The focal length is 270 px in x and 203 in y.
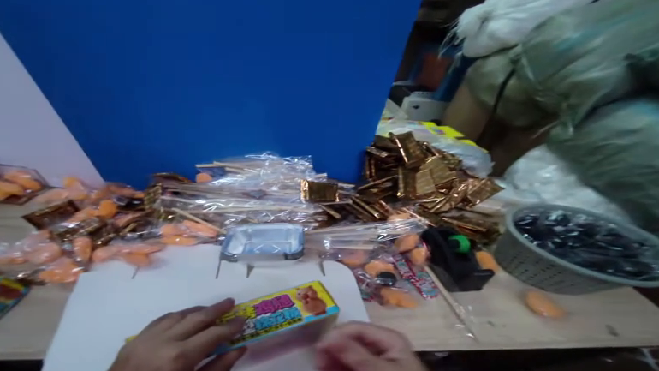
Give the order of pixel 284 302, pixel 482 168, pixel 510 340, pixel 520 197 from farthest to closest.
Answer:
pixel 482 168 → pixel 520 197 → pixel 510 340 → pixel 284 302

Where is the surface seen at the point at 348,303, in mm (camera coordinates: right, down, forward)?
(31, 239, 383)

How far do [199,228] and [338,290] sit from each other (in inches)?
11.51

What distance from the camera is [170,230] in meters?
0.46

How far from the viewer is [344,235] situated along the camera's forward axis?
0.46 metres

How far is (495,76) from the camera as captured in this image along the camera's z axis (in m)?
1.24

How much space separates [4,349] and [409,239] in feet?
2.24

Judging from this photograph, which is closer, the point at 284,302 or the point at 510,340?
the point at 284,302

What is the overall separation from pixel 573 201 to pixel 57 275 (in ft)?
4.16

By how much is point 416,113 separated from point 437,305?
1601 millimetres

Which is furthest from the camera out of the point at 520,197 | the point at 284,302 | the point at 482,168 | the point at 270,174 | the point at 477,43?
the point at 477,43

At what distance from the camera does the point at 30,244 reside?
0.38 meters

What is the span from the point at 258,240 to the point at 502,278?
0.47 meters

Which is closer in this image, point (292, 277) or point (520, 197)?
point (292, 277)

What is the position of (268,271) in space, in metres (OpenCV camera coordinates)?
(-0.102, 0.192, 0.419)

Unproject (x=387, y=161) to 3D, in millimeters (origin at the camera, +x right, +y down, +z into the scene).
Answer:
(125, -66, 663)

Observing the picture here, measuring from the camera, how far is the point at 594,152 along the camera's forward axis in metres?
0.88

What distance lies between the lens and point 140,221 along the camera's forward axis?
478mm

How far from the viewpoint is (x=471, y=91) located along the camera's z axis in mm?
1437

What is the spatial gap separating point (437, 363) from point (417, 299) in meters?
0.78

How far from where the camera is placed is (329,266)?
1.476ft

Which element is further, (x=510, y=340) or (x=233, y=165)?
(x=233, y=165)

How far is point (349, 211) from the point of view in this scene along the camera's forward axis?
0.57 meters
